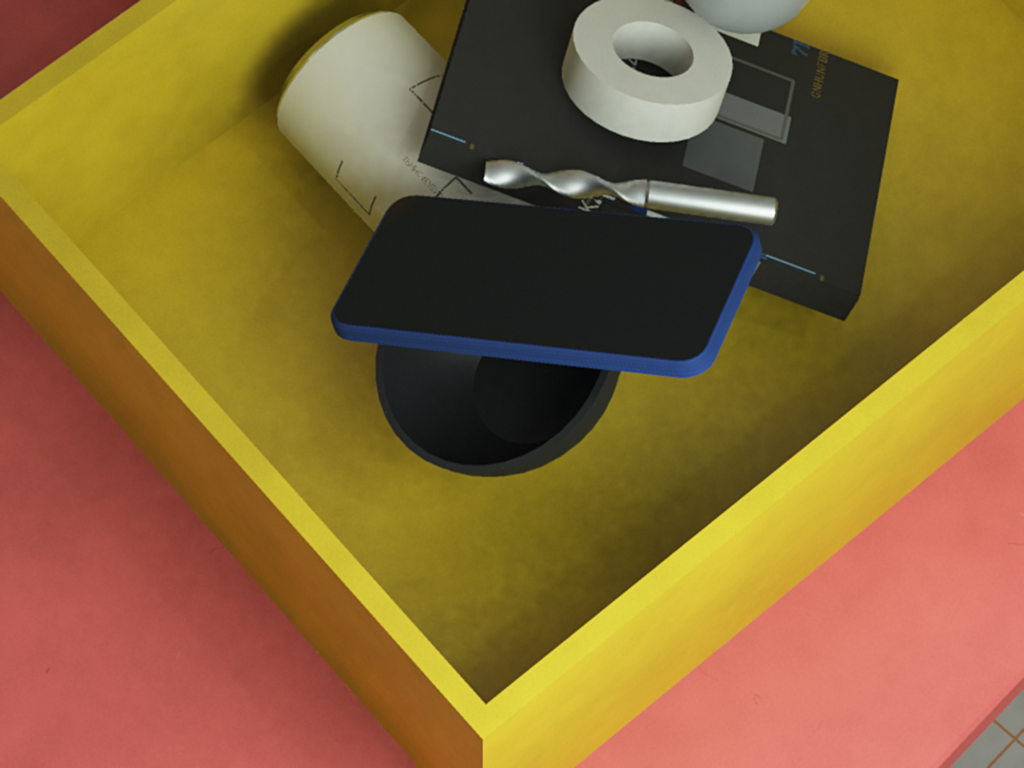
(1) Estimate the camera's range to the book @ (754, 144). Answer in meters. Digits only.
Solution: 1.31
(2) Measure the spot at pixel (819, 497) to the phone @ (549, 285), straight line. Answer in meters. Digits only.
Solution: 0.12
(3) How far is the spot at pixel (819, 497) from me, looking through this camera, in meters? Digits only.
Solution: 1.21
(4) Tell me if the phone @ (549, 285) is nearer to the camera than 0.5 meters. (Y/N)
Solution: N
(5) What's the distance to the spot at pixel (250, 245) from the camera position, in meters? Digits only.
Solution: 1.34
(6) So how far away from us is the spot at pixel (330, 381) in this picture, in meters? Digits only.
Solution: 1.32
(7) From the camera, how far is the spot at pixel (323, 549), in meters? Digits only.
Solution: 1.17
(8) So how far away from us is the spot at pixel (540, 518) in this picture, in meters? Digits only.
Solution: 1.30
